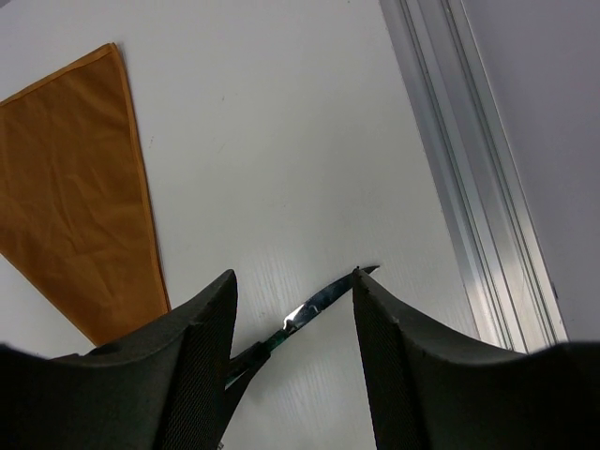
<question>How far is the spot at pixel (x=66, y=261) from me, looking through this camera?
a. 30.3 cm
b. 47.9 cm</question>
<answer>b. 47.9 cm</answer>
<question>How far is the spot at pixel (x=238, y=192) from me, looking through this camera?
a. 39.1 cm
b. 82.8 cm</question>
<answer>a. 39.1 cm</answer>
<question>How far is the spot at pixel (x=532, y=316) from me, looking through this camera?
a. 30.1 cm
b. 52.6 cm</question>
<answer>a. 30.1 cm</answer>
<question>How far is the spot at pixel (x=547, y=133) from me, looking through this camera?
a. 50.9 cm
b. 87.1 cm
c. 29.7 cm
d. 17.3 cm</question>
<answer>c. 29.7 cm</answer>
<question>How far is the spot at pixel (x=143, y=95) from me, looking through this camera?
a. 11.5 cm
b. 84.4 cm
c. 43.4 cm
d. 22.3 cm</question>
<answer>c. 43.4 cm</answer>
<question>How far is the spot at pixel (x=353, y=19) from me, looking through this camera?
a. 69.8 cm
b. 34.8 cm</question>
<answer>b. 34.8 cm</answer>
